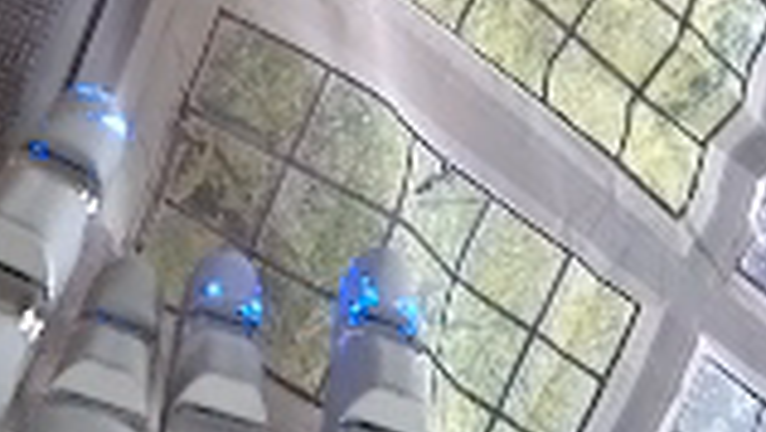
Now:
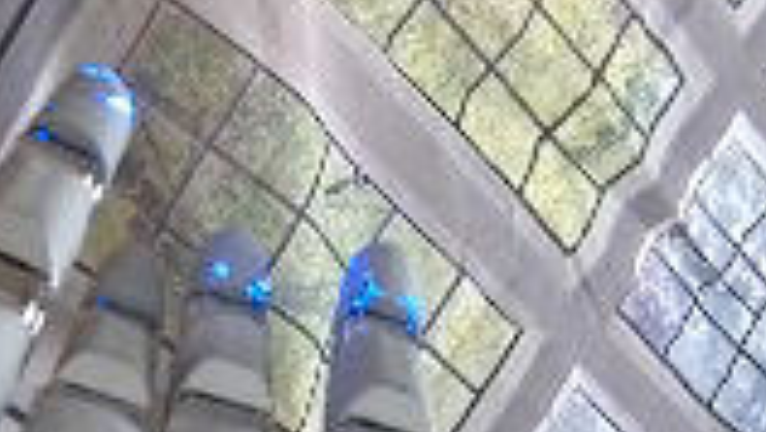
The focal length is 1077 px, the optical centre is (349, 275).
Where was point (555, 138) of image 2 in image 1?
[646, 97]
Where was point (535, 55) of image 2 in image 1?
[615, 12]
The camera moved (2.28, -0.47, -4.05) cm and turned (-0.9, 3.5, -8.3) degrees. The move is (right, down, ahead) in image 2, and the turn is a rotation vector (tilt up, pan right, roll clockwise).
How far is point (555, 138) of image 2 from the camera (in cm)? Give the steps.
Match in image 1: (646, 97)
Lens distortion: small, but non-square pixels can throw off triangulation
Depth by eye ≈ 77.5 cm
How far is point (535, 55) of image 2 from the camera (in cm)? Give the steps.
Match in image 1: (615, 12)
Lens distortion: small, but non-square pixels can throw off triangulation
Depth by eye ≈ 75.2 cm
